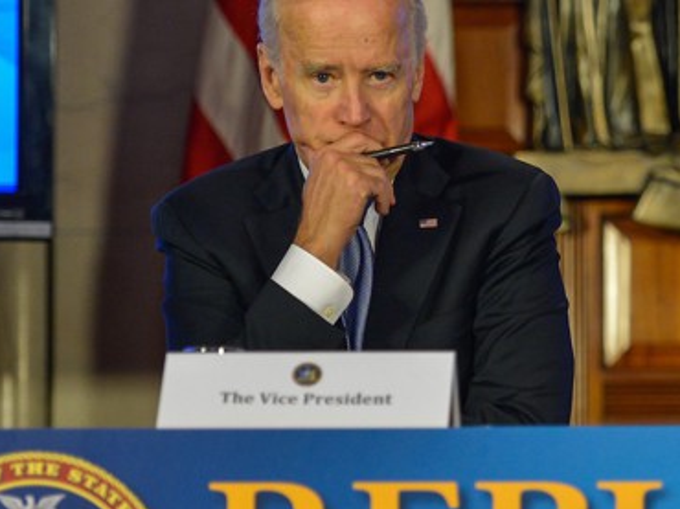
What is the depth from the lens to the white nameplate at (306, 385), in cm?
299.4
